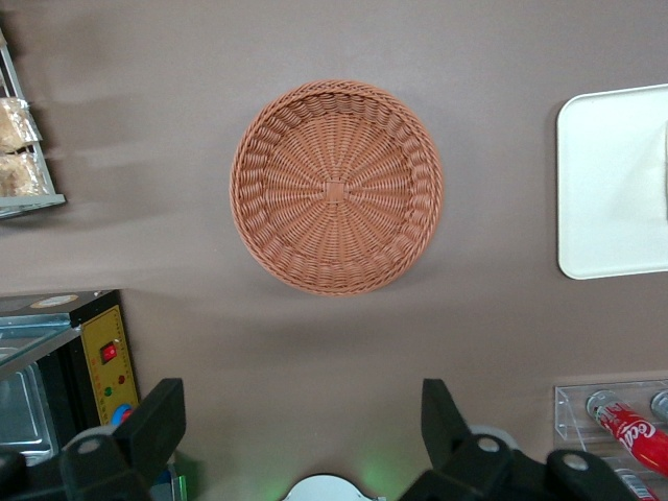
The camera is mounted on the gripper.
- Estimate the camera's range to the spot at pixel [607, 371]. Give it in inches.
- about 25.3 in
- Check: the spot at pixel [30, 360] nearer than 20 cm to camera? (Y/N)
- N
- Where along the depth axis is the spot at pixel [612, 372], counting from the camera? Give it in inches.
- about 25.3 in
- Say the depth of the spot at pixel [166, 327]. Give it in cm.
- about 66.9 cm
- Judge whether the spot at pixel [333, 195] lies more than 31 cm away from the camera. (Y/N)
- Y
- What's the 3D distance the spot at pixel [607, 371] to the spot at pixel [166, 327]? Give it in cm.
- about 71.9 cm
